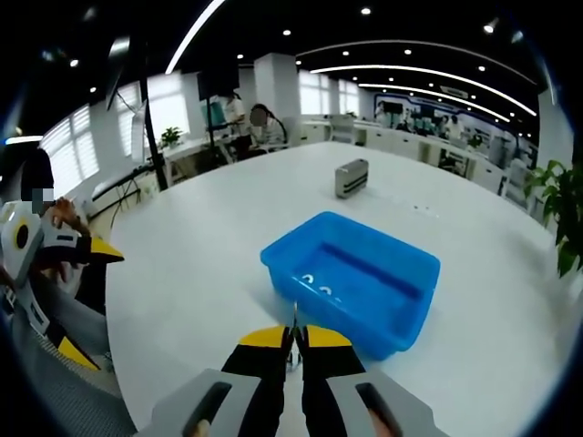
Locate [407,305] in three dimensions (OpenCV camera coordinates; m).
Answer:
(0.131, 0.083, 0.183)

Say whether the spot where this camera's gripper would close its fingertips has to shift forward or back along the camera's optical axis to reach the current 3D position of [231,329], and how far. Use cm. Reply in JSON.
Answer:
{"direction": "forward", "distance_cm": 5.3}

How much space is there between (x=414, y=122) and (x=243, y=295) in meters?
5.84

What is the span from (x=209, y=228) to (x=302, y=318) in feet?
0.81

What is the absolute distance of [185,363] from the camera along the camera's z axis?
139 millimetres

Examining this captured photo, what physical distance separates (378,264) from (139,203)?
708mm

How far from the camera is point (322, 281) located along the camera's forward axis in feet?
0.74

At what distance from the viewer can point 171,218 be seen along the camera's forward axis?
383 millimetres

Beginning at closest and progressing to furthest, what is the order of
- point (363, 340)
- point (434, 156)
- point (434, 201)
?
point (363, 340)
point (434, 201)
point (434, 156)

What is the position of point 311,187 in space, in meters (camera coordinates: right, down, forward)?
(0.045, -0.115, 0.467)

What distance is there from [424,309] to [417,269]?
73 mm

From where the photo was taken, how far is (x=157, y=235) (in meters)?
0.33

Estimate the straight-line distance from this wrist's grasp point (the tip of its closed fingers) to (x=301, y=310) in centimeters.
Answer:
7.0

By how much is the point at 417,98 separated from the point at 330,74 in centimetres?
281.9

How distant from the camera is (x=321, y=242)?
0.27 m

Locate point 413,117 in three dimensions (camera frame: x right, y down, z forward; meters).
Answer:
(3.291, -3.190, 3.832)

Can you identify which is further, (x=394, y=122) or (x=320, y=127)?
(x=394, y=122)

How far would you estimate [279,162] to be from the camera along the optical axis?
689 millimetres

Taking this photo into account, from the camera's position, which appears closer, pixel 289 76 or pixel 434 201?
pixel 434 201

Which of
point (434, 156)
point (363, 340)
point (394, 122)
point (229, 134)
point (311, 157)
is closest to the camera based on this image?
point (363, 340)

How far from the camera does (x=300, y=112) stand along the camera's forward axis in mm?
3901

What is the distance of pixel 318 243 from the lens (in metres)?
0.27

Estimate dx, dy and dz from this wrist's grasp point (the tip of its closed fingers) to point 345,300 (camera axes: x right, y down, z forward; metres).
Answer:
(0.054, 0.014, 0.075)

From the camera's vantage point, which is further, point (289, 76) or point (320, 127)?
point (289, 76)

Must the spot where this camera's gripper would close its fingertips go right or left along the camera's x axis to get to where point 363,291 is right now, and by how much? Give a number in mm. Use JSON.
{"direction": "right", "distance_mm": 78}

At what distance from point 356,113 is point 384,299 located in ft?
22.59

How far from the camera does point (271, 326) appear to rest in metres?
0.18
